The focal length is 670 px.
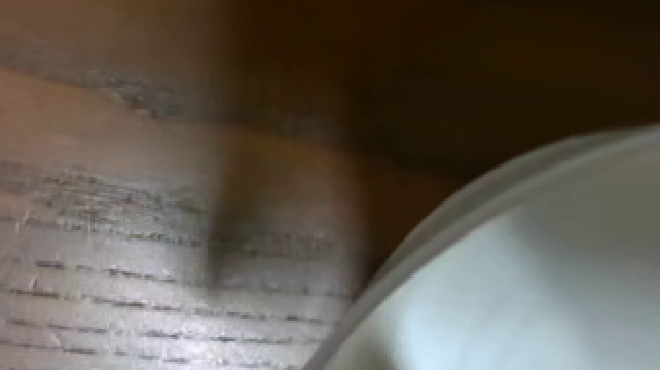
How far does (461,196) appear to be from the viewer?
112mm

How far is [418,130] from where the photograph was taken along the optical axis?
0.362 feet

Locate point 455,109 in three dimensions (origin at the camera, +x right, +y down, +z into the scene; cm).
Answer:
(2.1, -1.2, 10.9)

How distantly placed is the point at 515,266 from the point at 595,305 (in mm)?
17

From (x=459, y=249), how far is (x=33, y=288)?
7.5 centimetres

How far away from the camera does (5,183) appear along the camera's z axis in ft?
0.386

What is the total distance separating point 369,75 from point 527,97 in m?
0.026

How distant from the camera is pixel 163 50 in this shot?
110 mm

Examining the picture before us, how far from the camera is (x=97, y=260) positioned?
0.120 meters

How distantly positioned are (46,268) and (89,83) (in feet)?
0.112

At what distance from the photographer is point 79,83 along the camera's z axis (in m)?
0.112

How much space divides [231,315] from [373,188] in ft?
0.114

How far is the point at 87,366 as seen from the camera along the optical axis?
12.6 cm

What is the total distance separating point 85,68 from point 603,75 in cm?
8.4

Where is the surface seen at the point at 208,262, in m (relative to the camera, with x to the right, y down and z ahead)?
(-0.021, 0.014, 0.119)

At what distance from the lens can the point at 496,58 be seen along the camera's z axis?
0.349 ft

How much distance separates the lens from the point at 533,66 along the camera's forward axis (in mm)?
106

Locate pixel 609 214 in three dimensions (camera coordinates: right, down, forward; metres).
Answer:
(0.049, 0.005, 0.112)
